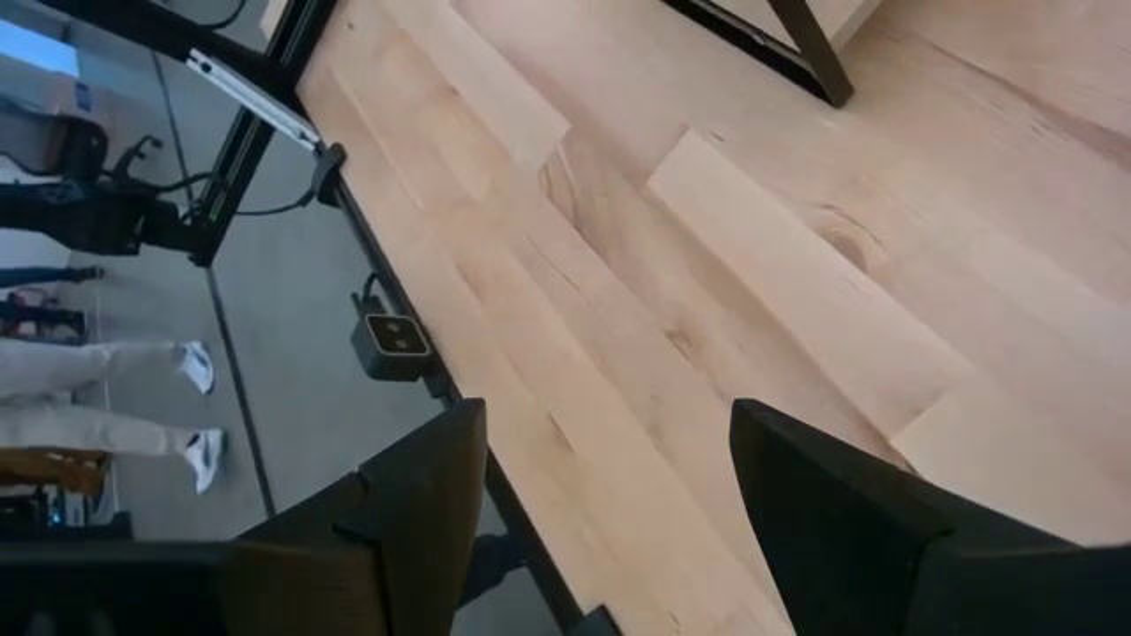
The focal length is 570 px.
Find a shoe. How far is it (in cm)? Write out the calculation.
Location: (205, 449)
Endpoints: (204, 431), (204, 492)
Span in the image = 492 - 431 = 61 px
Physical span ≈ 27.6 cm
Distance from the camera = focal length × physical span / span in the image = 570 × 27.6 / 61 = 257.9 cm
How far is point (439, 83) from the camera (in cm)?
49.5
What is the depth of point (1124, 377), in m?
0.20
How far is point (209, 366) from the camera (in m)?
2.77
